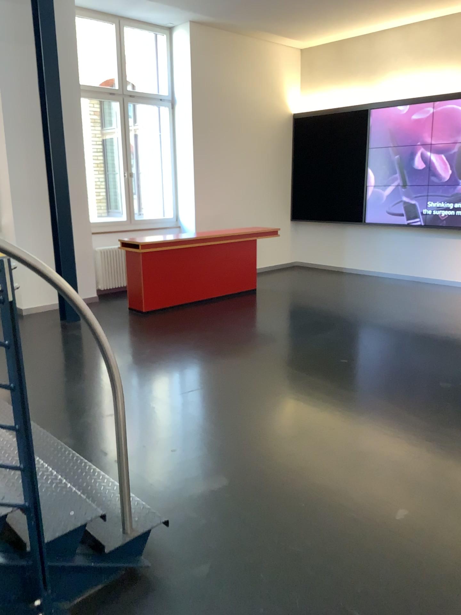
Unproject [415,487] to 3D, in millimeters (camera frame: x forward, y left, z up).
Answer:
(2699, -978, -984)

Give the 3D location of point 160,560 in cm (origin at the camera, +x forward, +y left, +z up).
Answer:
(220, 29, -111)

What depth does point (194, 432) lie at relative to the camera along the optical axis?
3.33m

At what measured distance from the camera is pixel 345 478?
2791mm

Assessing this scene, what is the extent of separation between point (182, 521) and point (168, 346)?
2.56 metres

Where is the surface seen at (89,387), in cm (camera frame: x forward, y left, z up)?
(418, 115, -70)

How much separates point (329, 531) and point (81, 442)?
1.53m

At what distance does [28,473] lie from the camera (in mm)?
1625

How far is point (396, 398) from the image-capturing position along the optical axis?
382 cm

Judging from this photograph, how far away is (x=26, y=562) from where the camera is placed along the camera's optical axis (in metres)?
1.78

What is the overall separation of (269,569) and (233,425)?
132cm

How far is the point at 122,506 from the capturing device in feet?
6.87

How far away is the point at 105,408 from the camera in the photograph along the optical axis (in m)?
3.74

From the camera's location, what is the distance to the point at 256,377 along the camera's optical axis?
4238 mm

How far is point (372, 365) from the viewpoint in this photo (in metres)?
4.49

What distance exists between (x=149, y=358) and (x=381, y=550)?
281 centimetres

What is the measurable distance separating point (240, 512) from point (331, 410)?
1.33m
